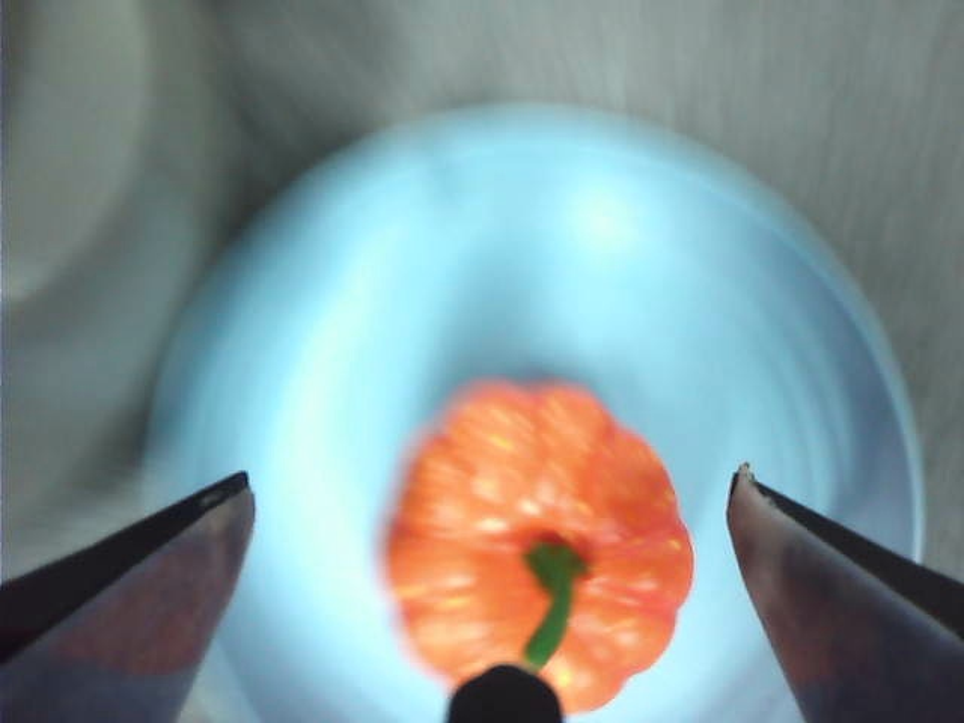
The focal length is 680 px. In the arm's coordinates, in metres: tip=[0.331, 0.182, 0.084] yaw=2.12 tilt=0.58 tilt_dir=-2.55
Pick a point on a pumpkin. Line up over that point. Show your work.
Pumpkin: at (529, 529)
Going straight down, the gripper lands at: (494, 492)
Error right in the image: about 0.007 m
Error up in the image: about -0.008 m
Image right, in the arm's axes = (cos(yaw), sin(yaw)) = (cos(2.12), sin(2.12)) = (-0.522, 0.853)
Image up, in the arm's axes = (-sin(yaw), cos(yaw)) = (-0.853, -0.522)
Move = error right * image right + error up * image up = 0.007 * (-0.522, 0.853) + (-0.008) * (-0.853, -0.522) = (0.003, 0.010) m
New position = tip + move = (0.331, 0.182) + (0.003, 0.010) = (0.334, 0.192) m
Distance to move = sqrt(0.003^2 + 0.010^2) = 0.010 m
Lined up before the move (within 0.02 m)? 0.010 < 0.02, so yes
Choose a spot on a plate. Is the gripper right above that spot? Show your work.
Plate: at (529, 258)
Going straight down, the gripper lands at: (494, 492)
Error right in the image: about 0.009 m
Error up in the image: about 0.073 m
Image right, in the arm's axes = (cos(yaw), sin(yaw)) = (cos(2.12), sin(2.12)) = (-0.522, 0.853)
Image up, in the arm's axes = (-sin(yaw), cos(yaw)) = (-0.853, -0.522)
Move = error right * image right + error up * image up = 0.009 * (-0.522, 0.853) + 0.073 * (-0.853, -0.522) = (-0.067, -0.030) m
New position = tip + move = (0.331, 0.182) + (-0.067, -0.030) = (0.264, 0.152) m
Distance to move = sqrt((-0.067)^2 + (-0.030)^2) = 0.073 m
Lined up (within 0.02 m)? 0.073 >= 0.02, so no
